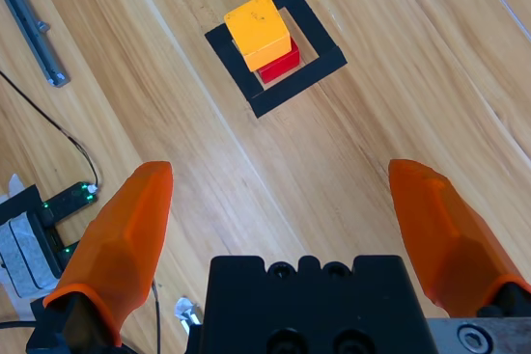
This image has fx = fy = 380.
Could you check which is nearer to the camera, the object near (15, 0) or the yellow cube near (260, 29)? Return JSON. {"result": "yellow cube"}
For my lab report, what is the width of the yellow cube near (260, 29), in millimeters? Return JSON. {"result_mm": 41}
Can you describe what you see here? Two orange gripper fingers are open above a wood-grain surface, with a yellow block on top of a red one beside a black square frame, and some cables and electronics on the left.
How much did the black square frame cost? I can't tell its price from a photo.
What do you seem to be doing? Stacking or unstacking colored blocks.
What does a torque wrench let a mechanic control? How tightly a bolt is turned.
